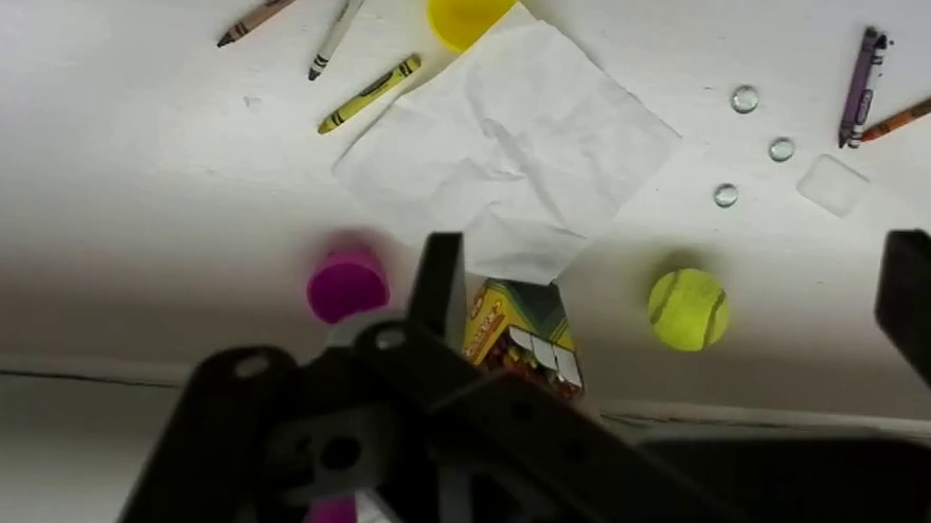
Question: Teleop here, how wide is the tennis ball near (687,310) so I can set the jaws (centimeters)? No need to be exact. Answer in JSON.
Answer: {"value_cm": 7}

